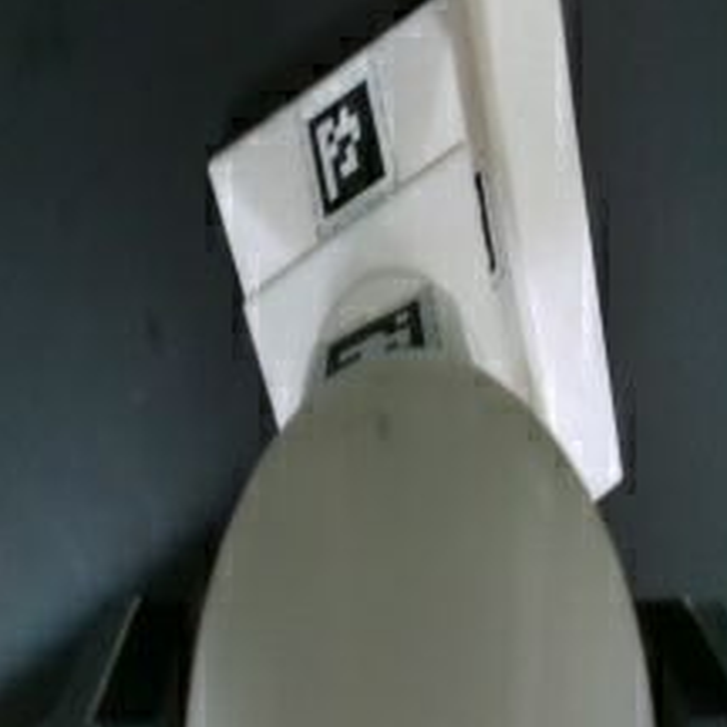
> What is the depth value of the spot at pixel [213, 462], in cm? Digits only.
20.3
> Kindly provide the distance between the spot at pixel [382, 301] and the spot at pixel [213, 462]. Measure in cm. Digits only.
10.5
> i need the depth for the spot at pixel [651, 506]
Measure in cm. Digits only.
22.2
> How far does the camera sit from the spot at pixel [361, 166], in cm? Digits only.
16.5
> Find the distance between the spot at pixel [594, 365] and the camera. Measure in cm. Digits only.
17.7
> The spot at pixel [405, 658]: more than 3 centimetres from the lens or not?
Yep
